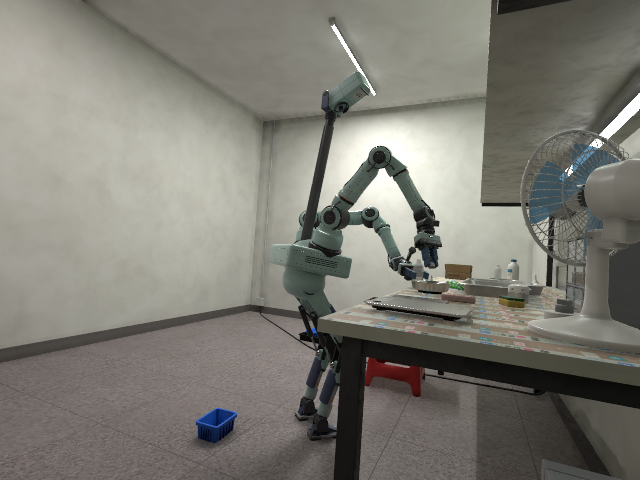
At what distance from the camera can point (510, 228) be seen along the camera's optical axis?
11.470 feet

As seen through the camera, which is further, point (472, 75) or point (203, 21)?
point (472, 75)

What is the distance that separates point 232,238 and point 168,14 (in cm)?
237.1

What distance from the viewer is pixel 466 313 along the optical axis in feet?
2.39

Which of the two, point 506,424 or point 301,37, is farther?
point 301,37

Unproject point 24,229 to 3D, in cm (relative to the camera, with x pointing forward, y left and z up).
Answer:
(233.8, 198.0, 7.0)

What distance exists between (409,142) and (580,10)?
347.6cm

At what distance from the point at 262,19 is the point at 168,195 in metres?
1.78

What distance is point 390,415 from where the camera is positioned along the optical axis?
1.87m

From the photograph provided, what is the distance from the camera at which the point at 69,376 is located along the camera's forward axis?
2101 millimetres

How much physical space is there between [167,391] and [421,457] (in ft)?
4.57

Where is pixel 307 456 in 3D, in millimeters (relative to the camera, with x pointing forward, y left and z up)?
(1444, 52, -896)

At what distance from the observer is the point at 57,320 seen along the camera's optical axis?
2.55 metres

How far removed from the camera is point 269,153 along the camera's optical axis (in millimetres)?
4734

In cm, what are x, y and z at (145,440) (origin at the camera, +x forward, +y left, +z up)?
(148.0, 74.0, -85.1)

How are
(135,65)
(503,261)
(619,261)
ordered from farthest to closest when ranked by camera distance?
(503,261), (135,65), (619,261)

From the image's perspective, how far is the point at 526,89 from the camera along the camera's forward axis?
2.924 ft

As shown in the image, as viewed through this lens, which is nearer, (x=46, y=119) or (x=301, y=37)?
(x=46, y=119)

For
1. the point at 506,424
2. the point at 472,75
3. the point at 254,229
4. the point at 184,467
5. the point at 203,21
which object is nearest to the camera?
the point at 184,467

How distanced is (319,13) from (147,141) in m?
1.84

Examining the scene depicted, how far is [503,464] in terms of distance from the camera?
58.34 inches

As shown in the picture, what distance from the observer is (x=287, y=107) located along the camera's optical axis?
4289mm

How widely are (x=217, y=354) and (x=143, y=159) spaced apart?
1.84m
